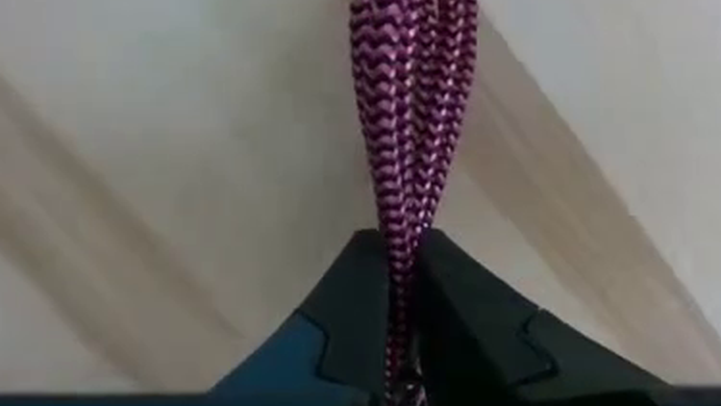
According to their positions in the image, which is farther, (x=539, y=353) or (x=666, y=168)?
(x=666, y=168)

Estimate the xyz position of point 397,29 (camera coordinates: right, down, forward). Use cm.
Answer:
(0.6, -2.6, 9.4)

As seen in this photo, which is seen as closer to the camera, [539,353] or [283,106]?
[539,353]

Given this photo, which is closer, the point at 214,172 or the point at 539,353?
the point at 539,353

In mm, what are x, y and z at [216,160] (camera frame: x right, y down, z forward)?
(-27, -8, 118)

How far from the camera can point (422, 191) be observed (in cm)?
10.2

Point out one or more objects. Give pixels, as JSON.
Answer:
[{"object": "bundled magenta braided cable", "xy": [410, 45]}]

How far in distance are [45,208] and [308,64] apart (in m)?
0.058

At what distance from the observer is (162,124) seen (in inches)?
4.58

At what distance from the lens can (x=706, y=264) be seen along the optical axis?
4.98 inches

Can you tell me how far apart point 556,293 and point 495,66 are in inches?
1.85

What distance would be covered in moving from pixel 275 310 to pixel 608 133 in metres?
0.073

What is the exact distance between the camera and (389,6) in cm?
9.3

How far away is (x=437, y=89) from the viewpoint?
0.104 m

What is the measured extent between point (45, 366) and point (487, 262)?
0.092m

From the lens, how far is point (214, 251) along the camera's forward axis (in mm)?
123

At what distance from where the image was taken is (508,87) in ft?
0.382

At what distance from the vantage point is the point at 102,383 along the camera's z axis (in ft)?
0.425
